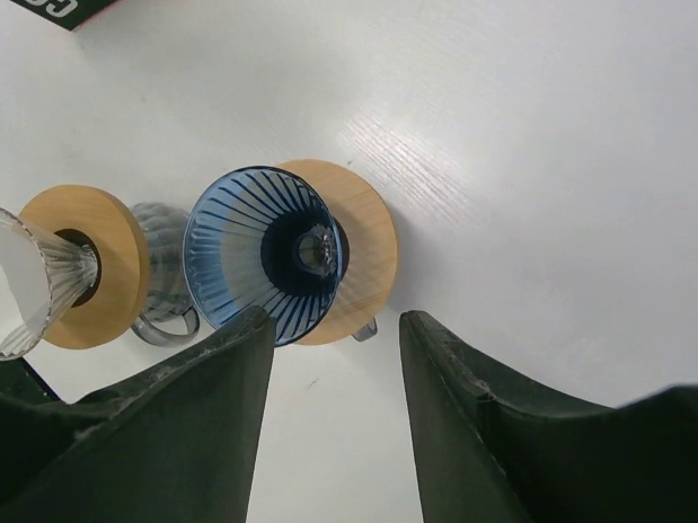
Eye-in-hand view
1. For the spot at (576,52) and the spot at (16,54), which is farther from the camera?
The spot at (16,54).
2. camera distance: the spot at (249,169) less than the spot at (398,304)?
Yes.
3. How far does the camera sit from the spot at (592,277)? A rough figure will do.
Roughly 33cm.
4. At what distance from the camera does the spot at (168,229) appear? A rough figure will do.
Roughly 37cm.
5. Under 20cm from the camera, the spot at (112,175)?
No.
